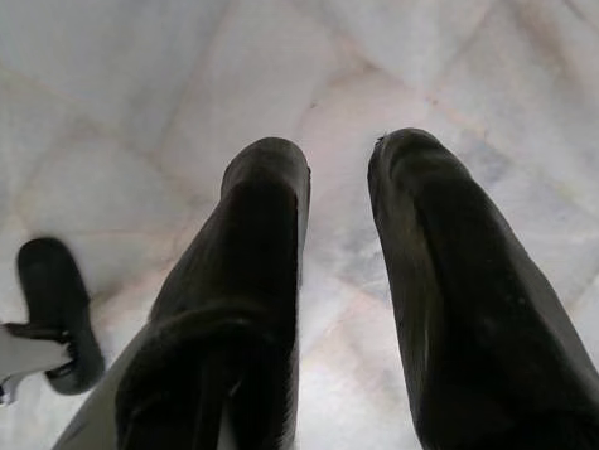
The camera sees the spot at column 568, row 145 at a depth of 0.650 m.
From the lens, the spot at column 356, row 416 is about 0.672 m away.
The spot at column 453, row 11 appears at a camera distance of 0.631 m.
Out of the spot at column 11, row 352 and the spot at column 49, row 42, closest to the camera is the spot at column 11, row 352.
Measured point to point, the spot at column 162, row 102 and the spot at column 529, row 121 are 0.471 m apart.
The distance of the spot at column 11, row 352 from the spot at column 568, row 145 is about 0.683 m.
The Euclidean distance from the spot at column 356, row 416 to the spot at column 453, row 11 measures 0.541 m.
The distance between the lens and the spot at column 529, row 121 is 0.644 m.
